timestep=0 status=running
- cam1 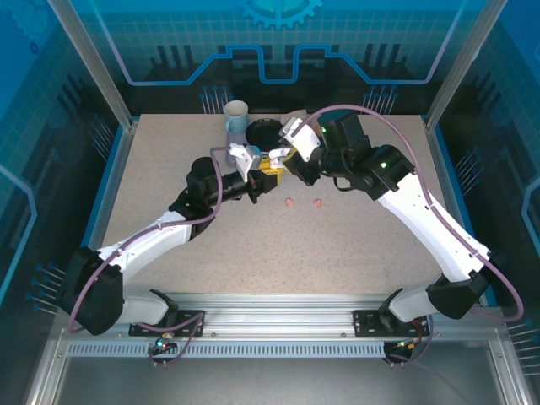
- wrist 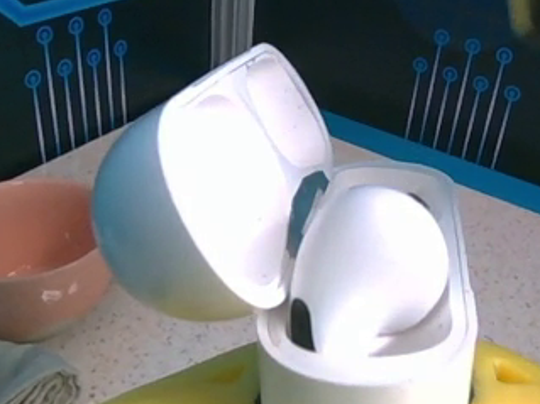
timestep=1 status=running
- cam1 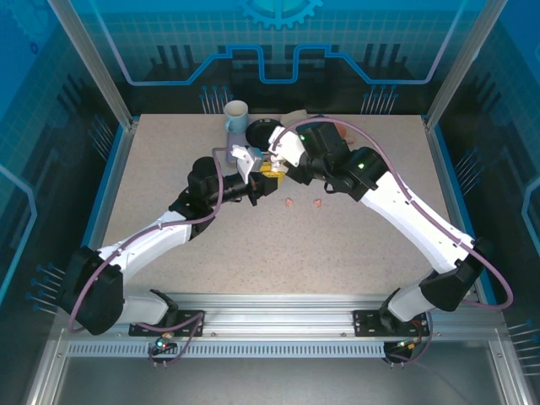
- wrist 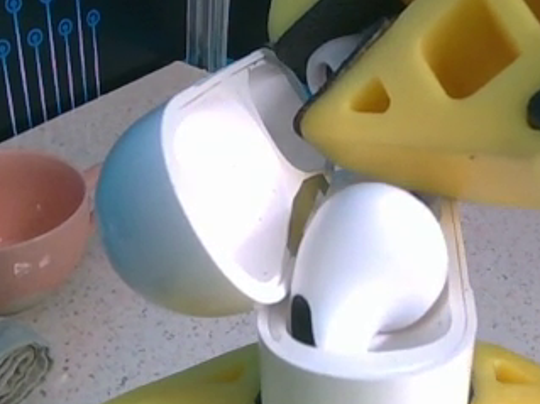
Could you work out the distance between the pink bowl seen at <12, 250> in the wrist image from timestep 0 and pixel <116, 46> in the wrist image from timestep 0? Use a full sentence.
The pink bowl seen at <12, 250> in the wrist image from timestep 0 and pixel <116, 46> in the wrist image from timestep 0 are 279 mm apart.
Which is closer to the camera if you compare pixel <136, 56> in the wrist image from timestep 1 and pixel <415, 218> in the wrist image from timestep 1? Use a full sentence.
Measured from the camera, the closer of pixel <136, 56> in the wrist image from timestep 1 and pixel <415, 218> in the wrist image from timestep 1 is pixel <415, 218> in the wrist image from timestep 1.
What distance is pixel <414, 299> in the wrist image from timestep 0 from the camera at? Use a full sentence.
The depth at pixel <414, 299> in the wrist image from timestep 0 is 66 mm.
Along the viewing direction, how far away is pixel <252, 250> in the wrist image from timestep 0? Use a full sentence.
The camera is separated from pixel <252, 250> in the wrist image from timestep 0 by 70 mm.
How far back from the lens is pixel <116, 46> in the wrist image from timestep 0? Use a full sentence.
Along the camera's viewing axis, pixel <116, 46> in the wrist image from timestep 0 is 713 mm out.
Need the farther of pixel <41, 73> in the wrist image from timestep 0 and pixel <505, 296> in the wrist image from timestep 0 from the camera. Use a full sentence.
Seen from the camera, of pixel <41, 73> in the wrist image from timestep 0 and pixel <505, 296> in the wrist image from timestep 0 the further one is pixel <41, 73> in the wrist image from timestep 0.
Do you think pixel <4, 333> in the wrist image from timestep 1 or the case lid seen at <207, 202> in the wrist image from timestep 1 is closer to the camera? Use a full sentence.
Looking at pixel <4, 333> in the wrist image from timestep 1 and the case lid seen at <207, 202> in the wrist image from timestep 1, what sits nearer the lens is the case lid seen at <207, 202> in the wrist image from timestep 1.
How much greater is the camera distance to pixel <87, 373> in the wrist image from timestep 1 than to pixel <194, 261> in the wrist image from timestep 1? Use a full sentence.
Measured from the camera, pixel <87, 373> in the wrist image from timestep 1 sits behind pixel <194, 261> in the wrist image from timestep 1 by 380 mm.
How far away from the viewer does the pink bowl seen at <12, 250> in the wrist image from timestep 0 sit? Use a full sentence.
The camera is separated from the pink bowl seen at <12, 250> in the wrist image from timestep 0 by 521 mm.
